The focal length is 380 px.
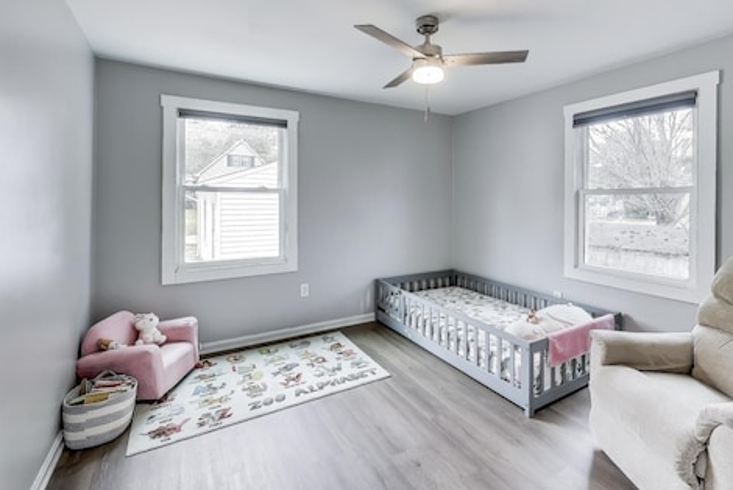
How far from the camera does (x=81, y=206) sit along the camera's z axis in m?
2.78

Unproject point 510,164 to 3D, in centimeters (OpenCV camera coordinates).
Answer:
(157, -87, 385)

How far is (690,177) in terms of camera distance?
2435 mm

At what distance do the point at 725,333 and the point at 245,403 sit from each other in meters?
2.93

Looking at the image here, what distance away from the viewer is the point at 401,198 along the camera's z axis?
4.42 meters

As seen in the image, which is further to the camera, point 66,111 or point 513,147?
point 513,147

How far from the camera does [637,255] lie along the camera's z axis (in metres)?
2.81

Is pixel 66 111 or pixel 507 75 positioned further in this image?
pixel 507 75

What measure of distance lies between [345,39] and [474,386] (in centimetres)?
264

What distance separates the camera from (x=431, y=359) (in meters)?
3.27

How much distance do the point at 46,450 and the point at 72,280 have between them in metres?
0.95

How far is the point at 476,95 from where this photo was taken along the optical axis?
3.74 meters

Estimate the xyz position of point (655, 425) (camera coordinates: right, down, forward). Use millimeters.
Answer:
(1244, 768, 1494)

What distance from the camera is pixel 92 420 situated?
7.67 ft

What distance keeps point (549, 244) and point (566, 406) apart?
1.56m

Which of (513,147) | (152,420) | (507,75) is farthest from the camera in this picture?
(513,147)

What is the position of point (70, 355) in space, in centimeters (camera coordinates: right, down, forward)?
(-178, 67, 259)

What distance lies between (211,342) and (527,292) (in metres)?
3.05

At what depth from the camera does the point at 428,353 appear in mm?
3396

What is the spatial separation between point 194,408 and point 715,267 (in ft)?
11.9

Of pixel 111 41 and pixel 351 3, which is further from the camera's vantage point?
pixel 111 41

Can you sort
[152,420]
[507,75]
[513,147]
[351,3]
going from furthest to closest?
[513,147]
[507,75]
[152,420]
[351,3]

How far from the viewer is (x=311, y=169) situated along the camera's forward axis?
3.91m
